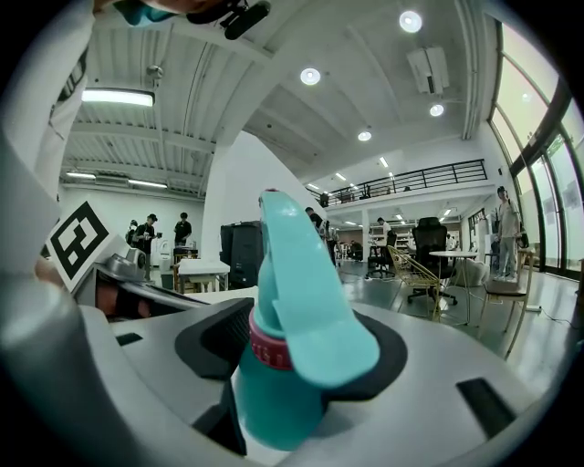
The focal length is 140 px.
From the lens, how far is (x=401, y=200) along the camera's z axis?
418.1cm

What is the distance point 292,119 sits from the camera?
4.40 metres

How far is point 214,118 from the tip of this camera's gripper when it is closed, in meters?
2.58

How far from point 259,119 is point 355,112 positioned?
3450 mm

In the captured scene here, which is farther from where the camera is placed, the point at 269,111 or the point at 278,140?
the point at 278,140

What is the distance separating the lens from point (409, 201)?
12.949 ft

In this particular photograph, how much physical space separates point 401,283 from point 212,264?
308.4 centimetres

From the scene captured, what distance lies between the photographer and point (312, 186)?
24.091 feet

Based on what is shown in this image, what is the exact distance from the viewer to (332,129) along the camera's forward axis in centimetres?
467.5

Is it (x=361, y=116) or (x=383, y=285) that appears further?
(x=361, y=116)

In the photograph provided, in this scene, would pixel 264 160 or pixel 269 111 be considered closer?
pixel 264 160

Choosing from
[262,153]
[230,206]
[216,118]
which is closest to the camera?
[216,118]

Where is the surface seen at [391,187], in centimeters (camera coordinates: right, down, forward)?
(395.8, -172.9, 460.5)

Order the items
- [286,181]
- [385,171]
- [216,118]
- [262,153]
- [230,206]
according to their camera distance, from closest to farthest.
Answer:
1. [216,118]
2. [230,206]
3. [262,153]
4. [286,181]
5. [385,171]

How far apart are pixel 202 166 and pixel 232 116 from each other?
1.96 metres

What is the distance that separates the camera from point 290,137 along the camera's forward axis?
5203 millimetres

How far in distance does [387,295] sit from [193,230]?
5.29m

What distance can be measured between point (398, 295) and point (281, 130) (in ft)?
20.61

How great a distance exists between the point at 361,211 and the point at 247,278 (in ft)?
17.22

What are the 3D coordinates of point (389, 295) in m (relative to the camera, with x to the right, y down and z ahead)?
(1.470, 0.956, 1.693)

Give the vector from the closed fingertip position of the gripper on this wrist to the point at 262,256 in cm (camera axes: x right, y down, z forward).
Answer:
(-37.1, 28.9, 168.9)

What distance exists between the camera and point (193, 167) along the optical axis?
9.435 feet

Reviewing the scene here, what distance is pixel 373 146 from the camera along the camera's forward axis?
4.48 m

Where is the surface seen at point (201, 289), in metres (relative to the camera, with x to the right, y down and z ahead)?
(-1.346, 0.881, 1.771)

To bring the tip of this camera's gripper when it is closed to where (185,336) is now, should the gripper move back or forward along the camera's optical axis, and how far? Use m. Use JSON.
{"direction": "back", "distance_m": 0.055}

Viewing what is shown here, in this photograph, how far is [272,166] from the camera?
344.7cm

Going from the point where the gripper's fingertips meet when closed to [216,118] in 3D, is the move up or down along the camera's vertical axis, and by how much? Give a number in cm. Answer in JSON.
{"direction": "up", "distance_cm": 178.1}
